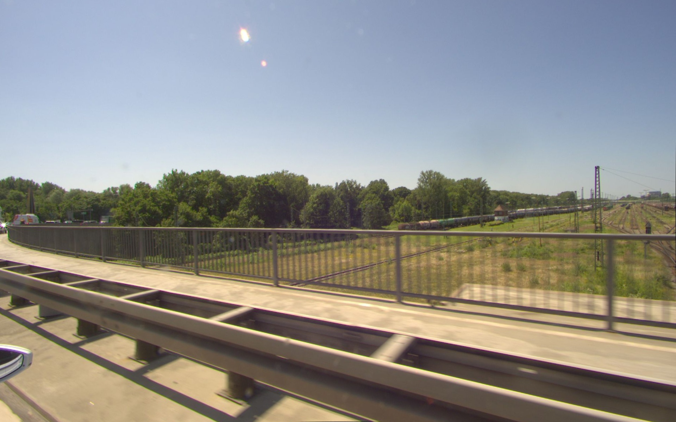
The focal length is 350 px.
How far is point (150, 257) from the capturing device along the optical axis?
333 inches

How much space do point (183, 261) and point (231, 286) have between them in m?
40.6

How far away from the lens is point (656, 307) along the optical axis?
99.1ft

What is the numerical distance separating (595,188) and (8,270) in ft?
186

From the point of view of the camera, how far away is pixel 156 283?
267 inches

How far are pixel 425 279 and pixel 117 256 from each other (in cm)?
4208

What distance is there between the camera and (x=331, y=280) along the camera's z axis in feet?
156

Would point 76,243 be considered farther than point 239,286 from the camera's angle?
No

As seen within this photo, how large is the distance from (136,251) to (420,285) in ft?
124

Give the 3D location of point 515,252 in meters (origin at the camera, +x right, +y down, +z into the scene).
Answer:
(32.18, 6.07, 62.78)

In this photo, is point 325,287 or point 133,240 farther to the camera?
point 325,287

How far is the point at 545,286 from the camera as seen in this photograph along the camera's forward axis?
134 ft

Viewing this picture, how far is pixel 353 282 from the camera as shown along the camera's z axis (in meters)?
44.9

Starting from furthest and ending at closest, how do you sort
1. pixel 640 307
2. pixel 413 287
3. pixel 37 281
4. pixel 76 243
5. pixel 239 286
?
pixel 239 286, pixel 413 287, pixel 640 307, pixel 76 243, pixel 37 281

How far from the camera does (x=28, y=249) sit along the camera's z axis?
15.2m

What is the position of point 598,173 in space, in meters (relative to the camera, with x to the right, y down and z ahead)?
(34.51, -5.64, 45.81)

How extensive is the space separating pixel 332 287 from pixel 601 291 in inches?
1140

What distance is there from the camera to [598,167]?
45792 mm

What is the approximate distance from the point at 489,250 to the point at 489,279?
32.9m

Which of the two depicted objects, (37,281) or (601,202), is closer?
(37,281)

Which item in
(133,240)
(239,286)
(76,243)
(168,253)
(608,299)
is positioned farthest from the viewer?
(239,286)

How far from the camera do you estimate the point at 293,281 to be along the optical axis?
48919 millimetres

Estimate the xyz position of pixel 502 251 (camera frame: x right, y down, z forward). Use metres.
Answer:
(34.55, 6.97, 72.81)
